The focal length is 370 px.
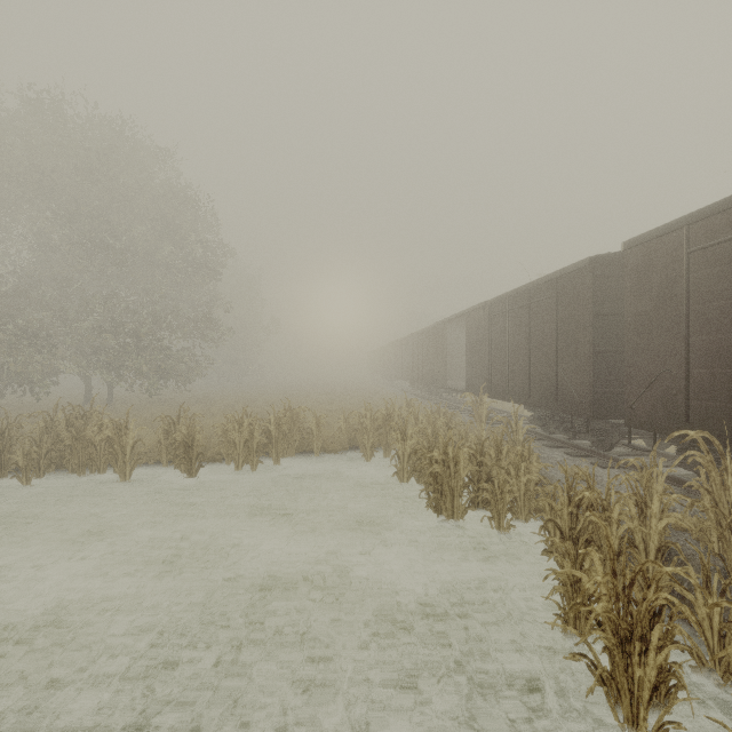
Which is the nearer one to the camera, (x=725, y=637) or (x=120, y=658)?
(x=725, y=637)

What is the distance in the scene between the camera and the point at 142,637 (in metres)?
4.70

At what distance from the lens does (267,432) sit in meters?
11.3

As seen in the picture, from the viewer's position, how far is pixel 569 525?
17.4 ft

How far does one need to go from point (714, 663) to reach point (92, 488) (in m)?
12.2

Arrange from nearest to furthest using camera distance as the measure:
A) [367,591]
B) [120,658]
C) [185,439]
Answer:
[120,658] → [367,591] → [185,439]

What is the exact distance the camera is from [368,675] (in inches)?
161

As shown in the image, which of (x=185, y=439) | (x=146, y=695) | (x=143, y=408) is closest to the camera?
(x=146, y=695)

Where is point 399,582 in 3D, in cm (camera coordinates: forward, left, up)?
(580, -53, -343)

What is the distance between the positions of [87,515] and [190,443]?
2.71m

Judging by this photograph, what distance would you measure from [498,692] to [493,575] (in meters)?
2.21

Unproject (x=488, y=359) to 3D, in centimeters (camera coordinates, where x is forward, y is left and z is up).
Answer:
(1371, -461, 24)

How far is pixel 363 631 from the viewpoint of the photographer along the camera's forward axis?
15.6 ft

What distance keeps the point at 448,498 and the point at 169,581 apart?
200 inches

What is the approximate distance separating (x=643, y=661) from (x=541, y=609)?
191 centimetres

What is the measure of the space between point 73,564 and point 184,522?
1937 mm

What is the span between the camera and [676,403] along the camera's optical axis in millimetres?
6184

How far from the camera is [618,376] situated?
327 inches

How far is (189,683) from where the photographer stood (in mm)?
4020

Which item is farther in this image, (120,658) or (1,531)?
(1,531)

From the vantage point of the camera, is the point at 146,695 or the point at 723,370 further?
the point at 723,370

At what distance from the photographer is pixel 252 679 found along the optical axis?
405 centimetres
